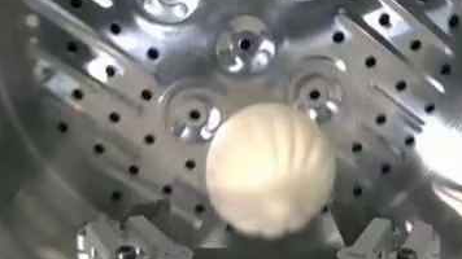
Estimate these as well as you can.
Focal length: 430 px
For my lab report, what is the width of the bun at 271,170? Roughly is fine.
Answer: 7 cm.
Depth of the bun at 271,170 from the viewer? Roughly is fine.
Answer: 23 cm.
